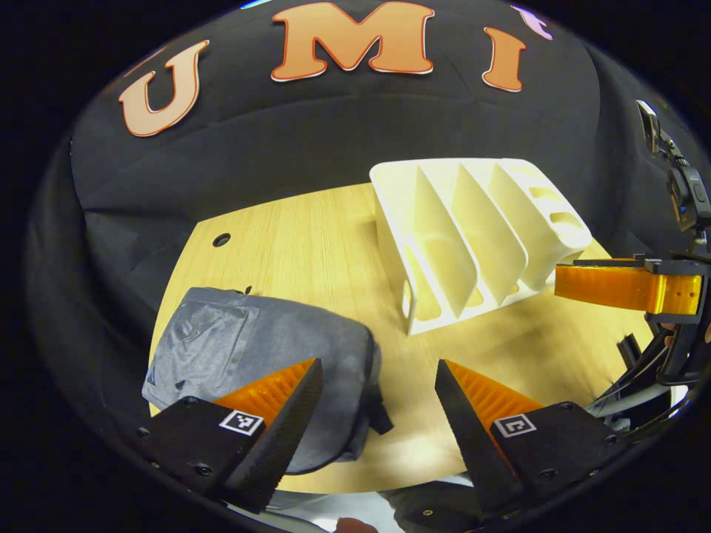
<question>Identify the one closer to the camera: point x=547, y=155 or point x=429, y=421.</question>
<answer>Point x=429, y=421</answer>
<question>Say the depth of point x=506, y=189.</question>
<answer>37.5 cm</answer>
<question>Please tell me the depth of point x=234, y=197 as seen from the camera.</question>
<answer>64.0 cm</answer>
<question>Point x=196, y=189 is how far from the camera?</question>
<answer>57.1 cm</answer>
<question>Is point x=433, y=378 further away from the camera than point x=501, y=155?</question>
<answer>No</answer>
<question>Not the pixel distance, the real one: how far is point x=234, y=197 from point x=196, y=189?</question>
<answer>13.5 cm</answer>
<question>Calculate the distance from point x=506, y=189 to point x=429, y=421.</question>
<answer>48.4 cm</answer>
